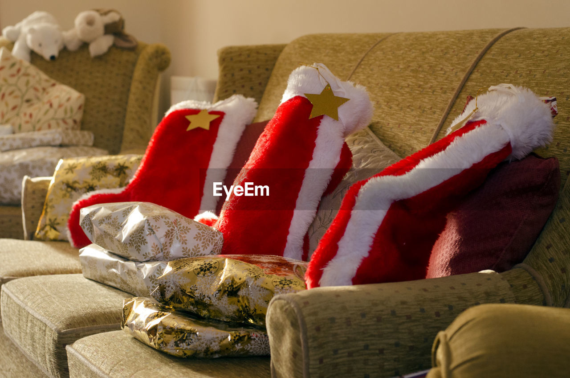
* **the red and white stocking located at (425, 192) longest dimension:** 1.4 ft
* **distance from the red and white stocking located at (425, 192) to the burgundy cushion located at (498, 219):** 0.4 ft
